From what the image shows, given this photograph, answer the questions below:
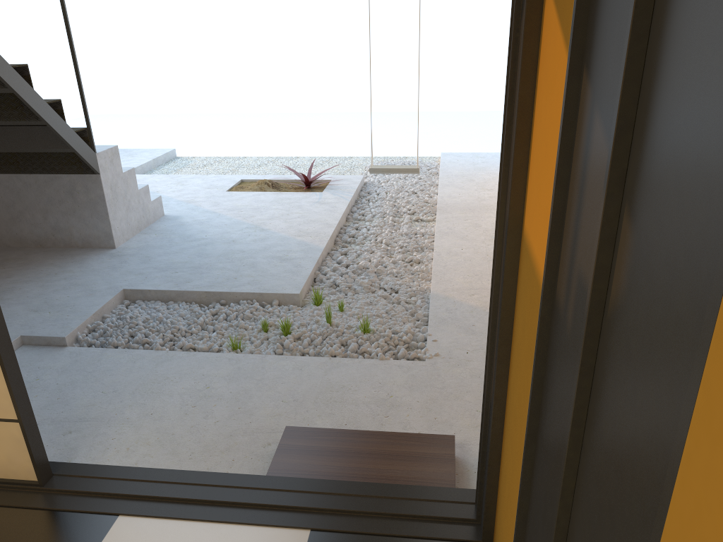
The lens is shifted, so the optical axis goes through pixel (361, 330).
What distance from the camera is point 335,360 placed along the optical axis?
3.31 metres

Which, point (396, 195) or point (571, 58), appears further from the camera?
point (396, 195)

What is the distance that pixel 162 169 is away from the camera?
8044 mm

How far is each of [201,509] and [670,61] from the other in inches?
76.7

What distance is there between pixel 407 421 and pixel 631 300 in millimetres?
2151

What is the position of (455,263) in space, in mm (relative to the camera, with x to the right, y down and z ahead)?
(691, -486, 4571)

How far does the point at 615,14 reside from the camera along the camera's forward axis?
80 centimetres

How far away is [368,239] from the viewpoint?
5281 millimetres

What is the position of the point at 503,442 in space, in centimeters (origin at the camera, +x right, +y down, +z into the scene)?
(40, 32, 176)

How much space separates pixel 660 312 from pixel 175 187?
6659 mm

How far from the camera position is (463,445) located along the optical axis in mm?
2630

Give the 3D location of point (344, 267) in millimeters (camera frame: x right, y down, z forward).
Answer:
(-124, -470, 4666)

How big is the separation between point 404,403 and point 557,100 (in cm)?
199

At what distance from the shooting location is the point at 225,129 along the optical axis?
596 inches

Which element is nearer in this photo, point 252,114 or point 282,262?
point 282,262

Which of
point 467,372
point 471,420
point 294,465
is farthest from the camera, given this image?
point 467,372

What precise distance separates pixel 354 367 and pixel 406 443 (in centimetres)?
83

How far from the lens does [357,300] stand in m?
4.09

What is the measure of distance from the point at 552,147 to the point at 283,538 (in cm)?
146

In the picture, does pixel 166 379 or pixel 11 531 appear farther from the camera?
pixel 166 379

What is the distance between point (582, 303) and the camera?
936mm

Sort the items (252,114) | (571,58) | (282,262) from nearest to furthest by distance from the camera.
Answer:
1. (571,58)
2. (282,262)
3. (252,114)

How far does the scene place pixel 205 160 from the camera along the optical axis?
8.51 meters
